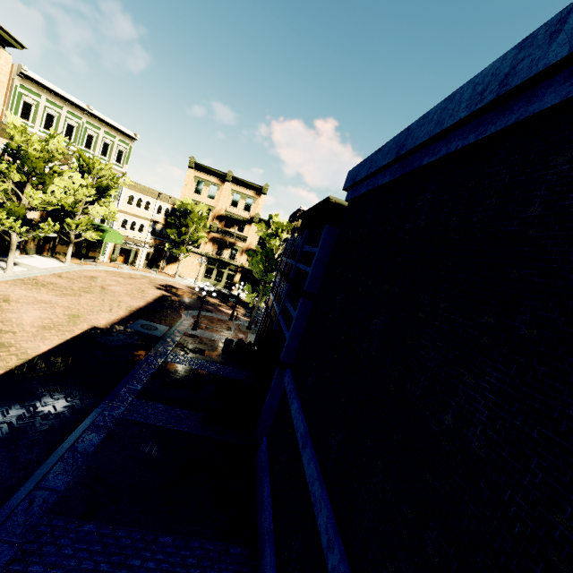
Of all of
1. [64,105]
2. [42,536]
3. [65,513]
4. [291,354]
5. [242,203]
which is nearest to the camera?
[42,536]

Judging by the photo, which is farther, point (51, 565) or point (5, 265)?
point (5, 265)

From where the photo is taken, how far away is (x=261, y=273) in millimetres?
23484

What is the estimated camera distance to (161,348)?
1625 cm

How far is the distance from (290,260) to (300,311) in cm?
656

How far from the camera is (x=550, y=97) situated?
9.62ft

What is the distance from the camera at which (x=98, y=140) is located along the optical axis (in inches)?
1110

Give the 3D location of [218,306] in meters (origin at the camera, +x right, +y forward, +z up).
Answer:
(-7.24, 30.28, -2.13)

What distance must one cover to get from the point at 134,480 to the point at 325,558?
20.3 ft

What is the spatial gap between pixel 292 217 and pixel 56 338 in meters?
37.9

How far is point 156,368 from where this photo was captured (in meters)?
14.0

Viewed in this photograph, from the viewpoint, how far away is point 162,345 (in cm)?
1673

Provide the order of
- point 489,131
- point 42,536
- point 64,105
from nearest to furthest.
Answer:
point 489,131, point 42,536, point 64,105

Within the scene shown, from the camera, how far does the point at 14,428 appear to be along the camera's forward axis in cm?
847

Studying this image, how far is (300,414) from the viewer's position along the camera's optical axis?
730cm

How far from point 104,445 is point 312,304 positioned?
26.1ft

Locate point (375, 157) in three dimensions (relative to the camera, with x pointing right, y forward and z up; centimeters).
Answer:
(223, 718, 324)

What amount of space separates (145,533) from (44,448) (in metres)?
4.04

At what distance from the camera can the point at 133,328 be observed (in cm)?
1805

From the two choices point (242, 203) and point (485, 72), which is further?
point (242, 203)

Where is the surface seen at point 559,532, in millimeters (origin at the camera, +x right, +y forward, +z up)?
(1843, 1937, -1661)

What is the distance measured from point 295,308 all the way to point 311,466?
6656mm

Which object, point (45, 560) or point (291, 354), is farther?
point (291, 354)
